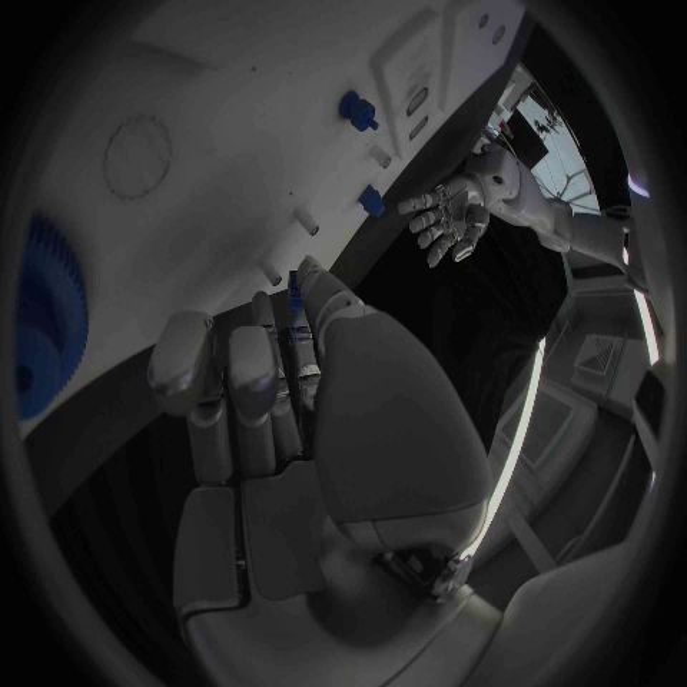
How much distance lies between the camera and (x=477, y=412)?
0.743m

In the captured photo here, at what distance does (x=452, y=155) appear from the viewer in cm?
28.4

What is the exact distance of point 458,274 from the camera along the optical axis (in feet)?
2.578

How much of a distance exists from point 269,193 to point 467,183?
318 millimetres

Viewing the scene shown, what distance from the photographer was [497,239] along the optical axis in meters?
0.831

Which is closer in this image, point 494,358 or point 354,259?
point 354,259

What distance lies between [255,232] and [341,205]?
0.304 ft

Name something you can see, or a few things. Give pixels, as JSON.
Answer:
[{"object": "board", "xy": [215, 129]}]

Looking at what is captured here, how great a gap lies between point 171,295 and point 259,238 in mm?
62

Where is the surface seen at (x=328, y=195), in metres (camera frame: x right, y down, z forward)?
(-0.008, -0.094, 0.135)

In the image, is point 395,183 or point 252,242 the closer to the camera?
point 252,242

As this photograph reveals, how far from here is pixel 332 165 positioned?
4.33 inches

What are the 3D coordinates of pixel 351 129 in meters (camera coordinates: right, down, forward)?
(0.008, -0.108, 0.093)

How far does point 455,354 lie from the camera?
74.1 cm

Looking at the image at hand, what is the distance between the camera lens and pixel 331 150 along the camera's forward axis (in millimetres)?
98

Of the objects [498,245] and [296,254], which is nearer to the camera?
[296,254]

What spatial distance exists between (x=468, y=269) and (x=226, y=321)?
1.027m

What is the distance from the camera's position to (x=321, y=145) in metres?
0.089
